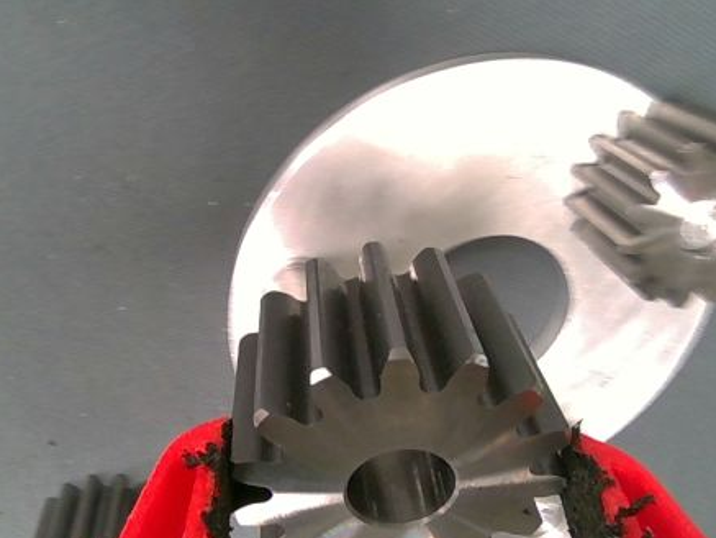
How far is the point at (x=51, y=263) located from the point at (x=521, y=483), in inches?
4.8 inches
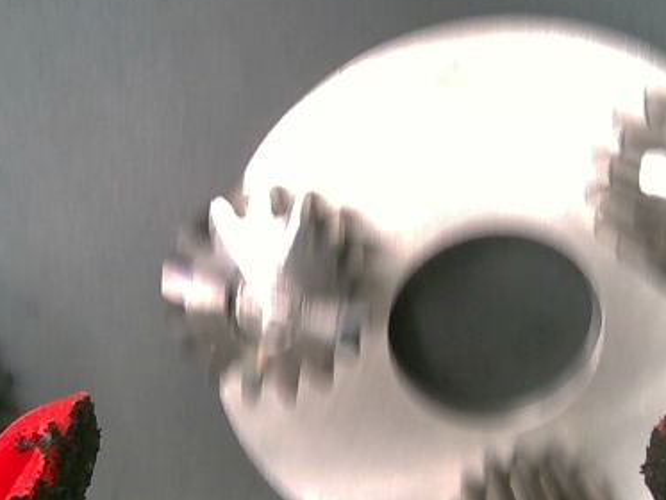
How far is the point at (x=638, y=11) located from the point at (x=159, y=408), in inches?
6.0 inches
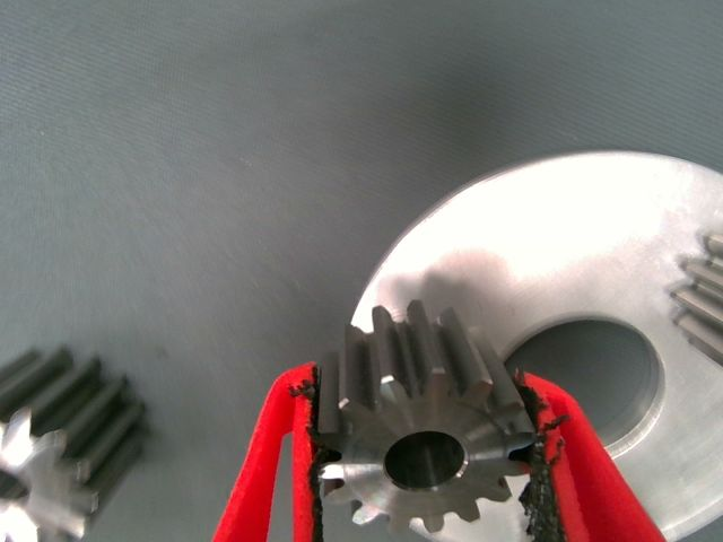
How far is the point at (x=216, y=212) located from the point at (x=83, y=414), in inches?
2.7 inches
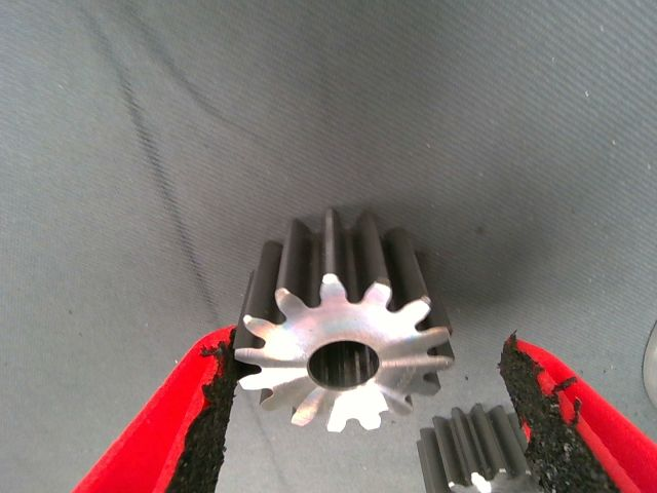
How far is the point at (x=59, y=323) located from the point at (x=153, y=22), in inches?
3.7 inches
